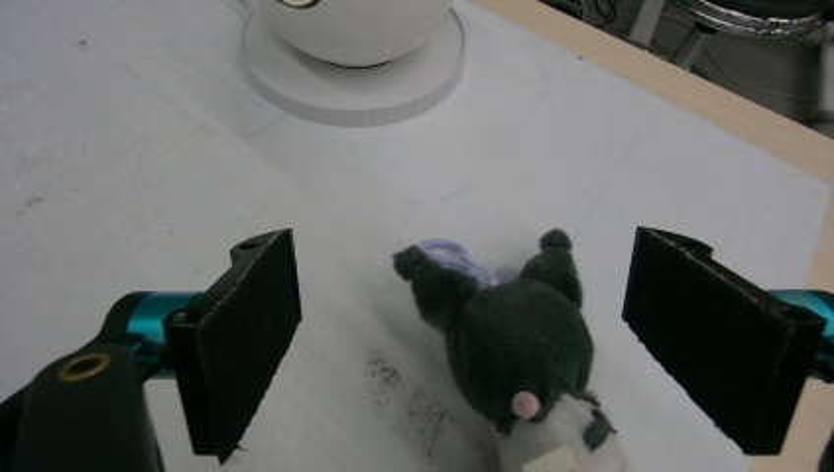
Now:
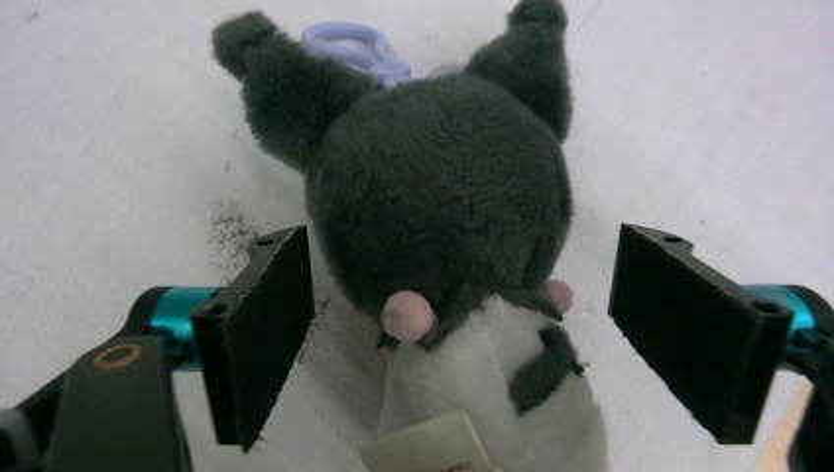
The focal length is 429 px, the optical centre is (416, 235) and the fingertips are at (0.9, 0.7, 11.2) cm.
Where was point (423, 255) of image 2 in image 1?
[530, 372]
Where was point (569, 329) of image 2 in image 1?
[604, 409]
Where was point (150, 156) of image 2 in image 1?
[323, 321]
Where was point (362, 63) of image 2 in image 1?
[463, 268]
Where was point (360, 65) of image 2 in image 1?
[462, 269]
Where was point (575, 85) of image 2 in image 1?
[582, 279]
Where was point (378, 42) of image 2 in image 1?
[463, 251]
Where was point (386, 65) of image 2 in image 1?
[476, 268]
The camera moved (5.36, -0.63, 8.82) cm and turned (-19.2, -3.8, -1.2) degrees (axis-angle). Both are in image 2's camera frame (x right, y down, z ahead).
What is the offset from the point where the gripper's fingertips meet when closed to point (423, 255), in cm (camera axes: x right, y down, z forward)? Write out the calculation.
Match in image 1: (530, 372)
Lens distortion: small
Corrected for the turn = (530, 372) rotated by (19.2, 3.8, 1.2) degrees = (554, 228)
Disparity in x = 554 - 423 = 131 px
Pixels from centre = 554 - 416 = 138 px
Depth = (focal length × move right - pixels from centre × move ahead) / disparity = (429 × 5.36 - 138 × 8.82) / 131 = (2299.44 - 1217.16) / 131 = 1082.28 / 131 = 8.3 cm
Right of the camera = (x - centre x) × depth / focal length = (423 - 416) × 8.3 / 429 = 0.1 cm
Down from the camera = (y - centre y) × depth / focal length = (255 - 235) × 8.3 / 429 = 0.4 cm
From the fingertips = (right, down, depth) - fingertips = (0.1, 0.4, 8.3) - (0.9, 0.7, 11.2) = (-0.8, -0.3, -2.9) cm
Between the fingers? maybe
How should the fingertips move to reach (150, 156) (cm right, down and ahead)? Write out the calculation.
Match in image 1: (323, 321)
Lens distortion: small
Corrected for the turn = (323, 321) rotated by (19.2, 3.8, 1.2) degrees = (353, 174)
Disparity in x = 353 - 150 = 203 px
Pixels from centre = 353 - 416 = -63 px
Depth = (focal length × move right - pixels from centre × move ahead) / disparity = (429 × 5.36 - (-63) × 8.82) / 203 = (2299.44 - (-555.66)) / 203 = 2855.1 / 203 = 14.1 cm
Right of the camera = (x - centre x) × depth / focal length = (150 - 416) × 14.1 / 429 = -8.7 cm
Down from the camera = (y - centre y) × depth / focal length = (156 - 235) × 14.1 / 429 = -2.6 cm
From the fingertips = (right, down, depth) - fingertips = (-8.7, -2.6, 14.1) - (0.9, 0.7, 11.2) = (-9.6, -3.3, 2.9) cm
Between the fingers? no
